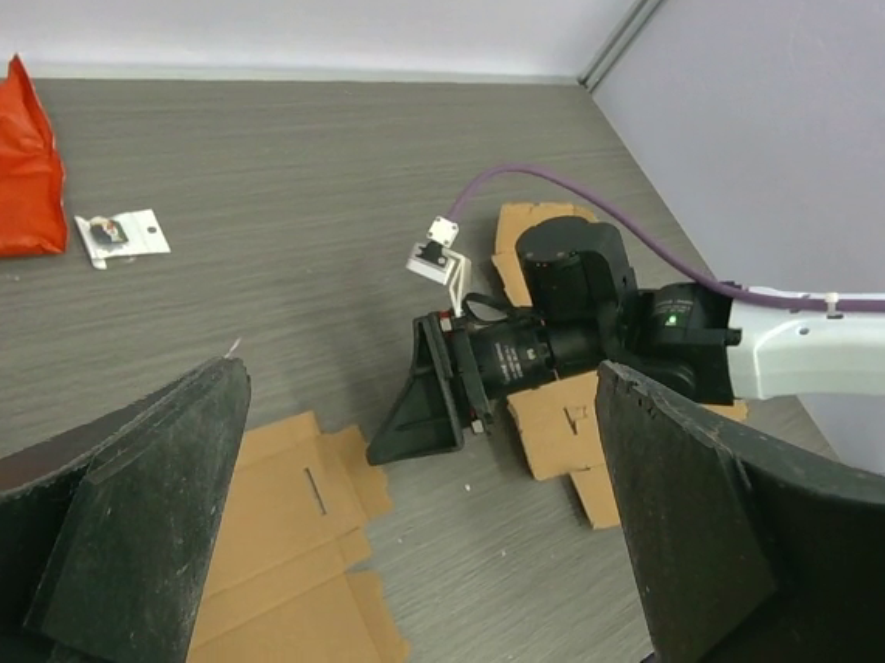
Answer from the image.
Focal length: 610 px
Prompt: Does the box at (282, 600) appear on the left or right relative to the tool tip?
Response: left

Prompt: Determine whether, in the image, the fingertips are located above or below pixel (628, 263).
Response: below

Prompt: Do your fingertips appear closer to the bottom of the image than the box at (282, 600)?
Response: no

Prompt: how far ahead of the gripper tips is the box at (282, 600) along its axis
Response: 1.1 inches

